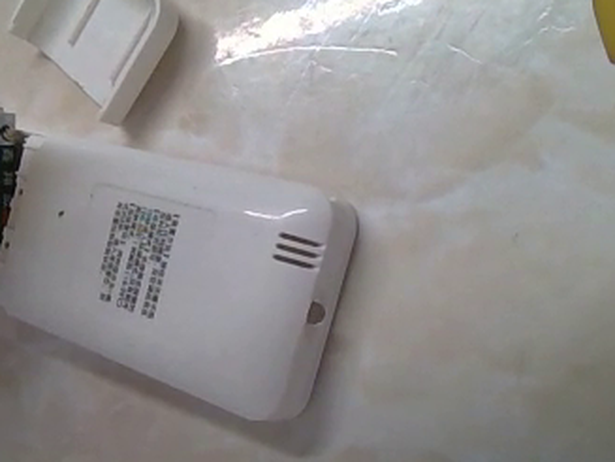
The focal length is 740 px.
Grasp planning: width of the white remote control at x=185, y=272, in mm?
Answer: 52 mm
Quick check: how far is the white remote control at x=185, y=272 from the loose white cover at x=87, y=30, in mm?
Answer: 95 mm
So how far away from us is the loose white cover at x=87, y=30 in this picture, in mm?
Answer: 222 mm
